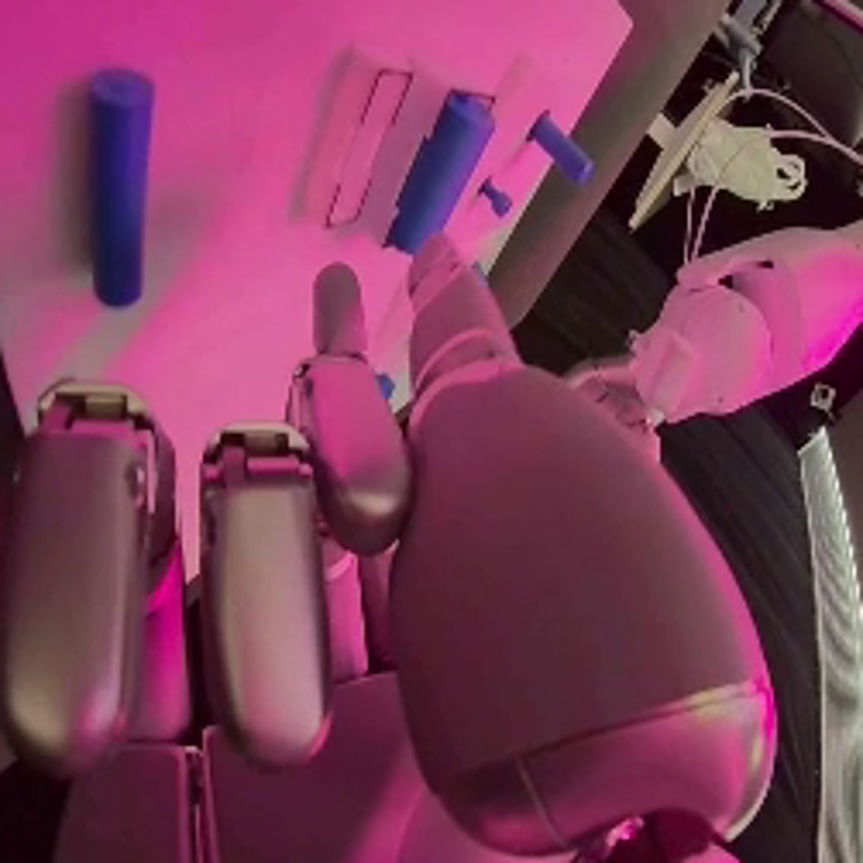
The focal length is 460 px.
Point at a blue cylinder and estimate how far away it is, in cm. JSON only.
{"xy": [122, 190], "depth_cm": 8.4}
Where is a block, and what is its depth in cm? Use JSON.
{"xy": [441, 170], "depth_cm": 17.4}
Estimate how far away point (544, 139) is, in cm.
26.3
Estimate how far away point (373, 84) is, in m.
0.132
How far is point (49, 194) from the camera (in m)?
0.081
